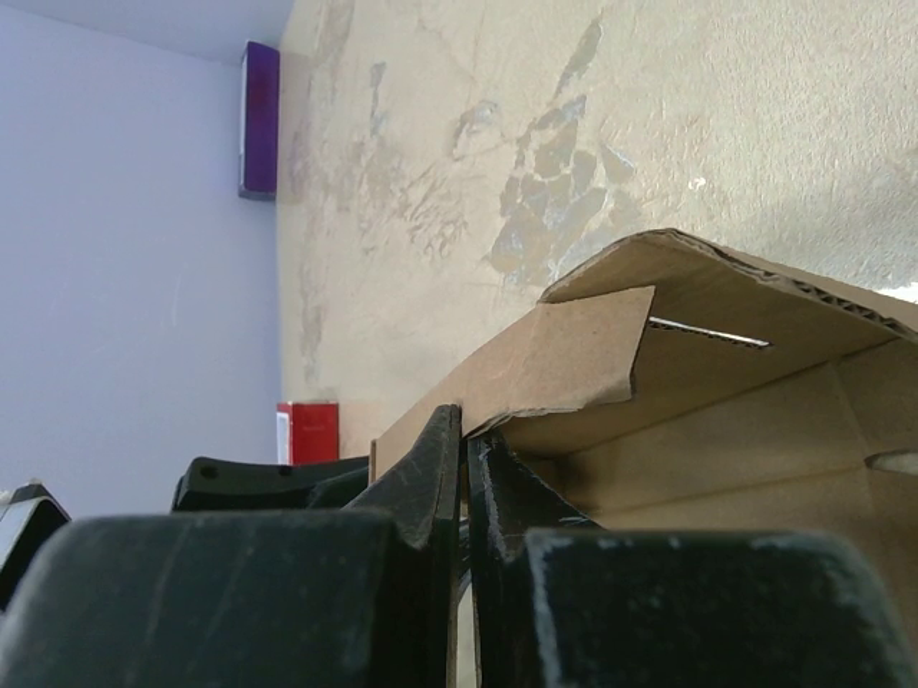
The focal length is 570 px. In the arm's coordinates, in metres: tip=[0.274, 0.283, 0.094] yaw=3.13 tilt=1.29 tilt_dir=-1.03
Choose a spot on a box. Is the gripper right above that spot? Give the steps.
Box: at (690, 383)
Where the gripper would land: (637, 417)
Error right in the picture ~ 0.026 m
Error up in the picture ~ 0.010 m
Picture right, in the arm's axes = (cos(yaw), sin(yaw)) = (cos(3.13), sin(3.13)) = (-1.000, 0.012)
Picture up, in the arm's axes = (-sin(yaw), cos(yaw)) = (-0.012, -1.000)
Move = error right * picture right + error up * picture up = 0.026 * (-1.000, 0.012) + 0.010 * (-0.012, -1.000) = (-0.026, -0.010) m
New position = tip + move = (0.274, 0.283) + (-0.026, -0.010) = (0.248, 0.273) m
Distance to move = sqrt((-0.026)**2 + (-0.010)**2) = 0.028 m
Lined up (within 0.02 m)? 0.028 >= 0.02, so no
